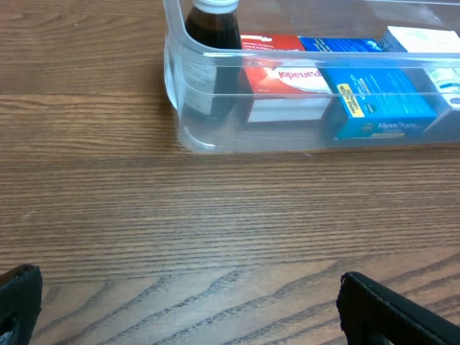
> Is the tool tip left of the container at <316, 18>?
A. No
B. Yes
B. Yes
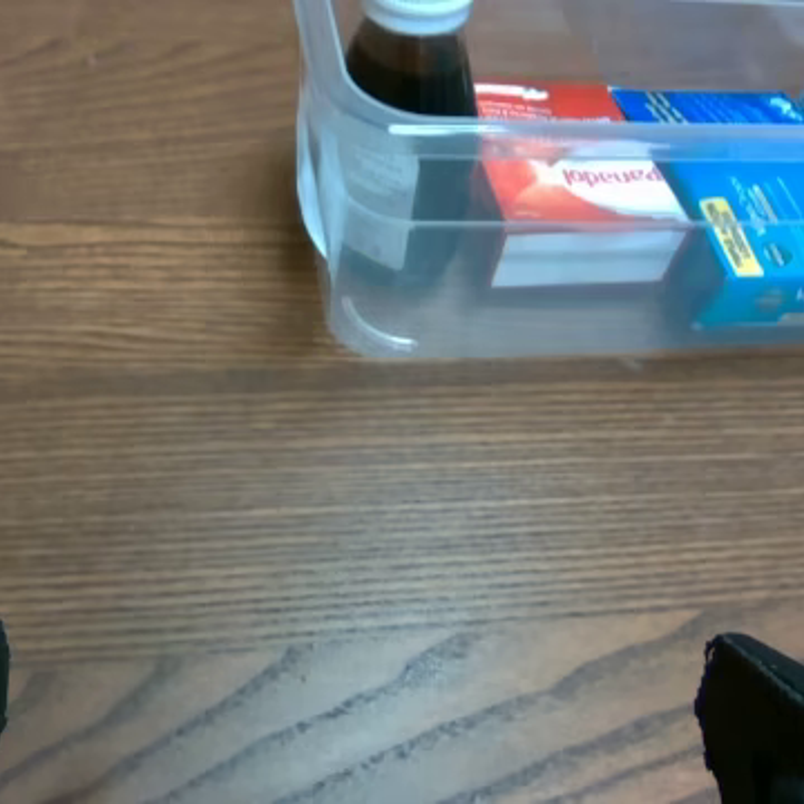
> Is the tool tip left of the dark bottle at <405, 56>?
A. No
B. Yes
B. Yes
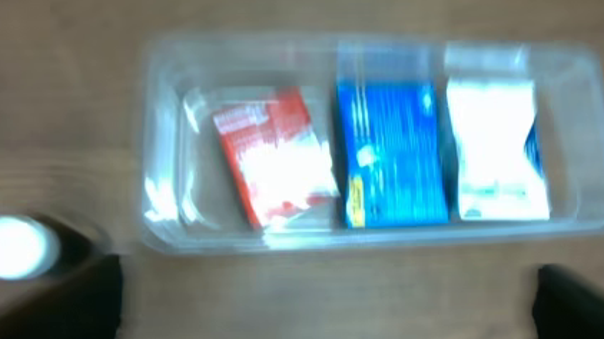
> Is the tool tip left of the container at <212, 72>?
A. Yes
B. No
B. No
